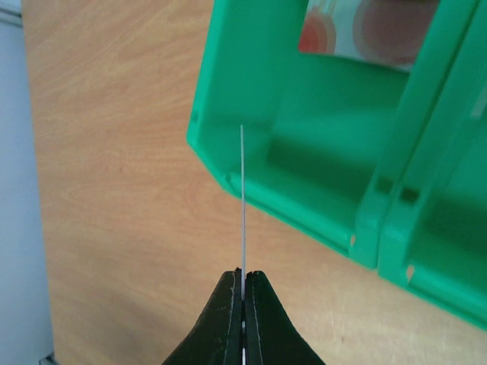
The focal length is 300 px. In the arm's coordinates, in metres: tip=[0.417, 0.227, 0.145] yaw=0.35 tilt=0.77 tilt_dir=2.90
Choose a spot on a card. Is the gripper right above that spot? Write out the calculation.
Card: at (242, 190)
Where the gripper would land: (344, 235)
Gap right in the image ~ -0.032 m
Gap up in the image ~ 0.026 m
Image right, in the arm's axes = (cos(yaw), sin(yaw)) = (cos(0.35), sin(0.35)) = (0.939, 0.343)
Image up, in the arm's axes = (-sin(yaw), cos(yaw)) = (-0.343, 0.939)
Move = gap right * image right + gap up * image up = -0.032 * (0.939, 0.343) + 0.026 * (-0.343, 0.939) = (-0.039, 0.013) m
Target = tip + move = (0.417, 0.227) + (-0.039, 0.013) = (0.378, 0.240) m
Distance to move = sqrt((-0.039)**2 + 0.013**2) = 0.041 m
Lined up (within 0.02 m)? 0.041 >= 0.02, so no
